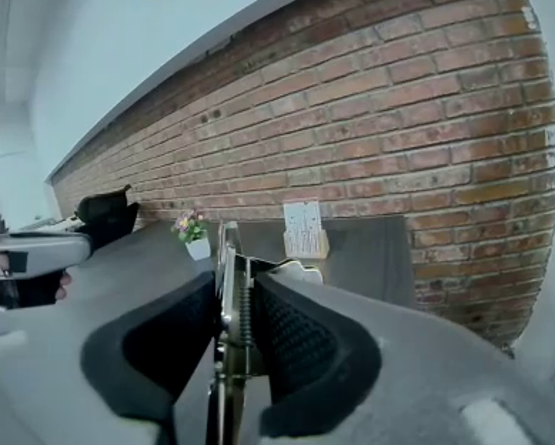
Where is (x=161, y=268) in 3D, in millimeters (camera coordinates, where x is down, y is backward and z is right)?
(156, -614, -347)

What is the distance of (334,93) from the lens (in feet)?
1.735

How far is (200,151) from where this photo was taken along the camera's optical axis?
812mm

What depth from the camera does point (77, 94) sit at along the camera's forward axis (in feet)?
2.959

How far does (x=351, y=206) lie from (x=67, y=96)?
204.2cm

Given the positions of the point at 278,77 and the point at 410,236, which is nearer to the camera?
the point at 278,77

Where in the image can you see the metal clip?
(227, 344)

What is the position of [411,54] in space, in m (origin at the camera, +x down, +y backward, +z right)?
(-0.388, -0.409, 0.359)

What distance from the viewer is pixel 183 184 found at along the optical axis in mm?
939

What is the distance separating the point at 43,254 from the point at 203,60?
2.660ft

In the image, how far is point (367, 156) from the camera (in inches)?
22.66

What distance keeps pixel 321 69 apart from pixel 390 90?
0.637 ft

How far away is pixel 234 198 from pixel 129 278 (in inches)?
18.73

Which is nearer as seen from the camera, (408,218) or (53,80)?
(408,218)

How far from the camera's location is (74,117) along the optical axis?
1025mm

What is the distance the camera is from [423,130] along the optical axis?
1.595 ft

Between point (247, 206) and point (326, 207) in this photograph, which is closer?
point (326, 207)

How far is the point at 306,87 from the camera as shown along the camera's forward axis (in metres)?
0.549
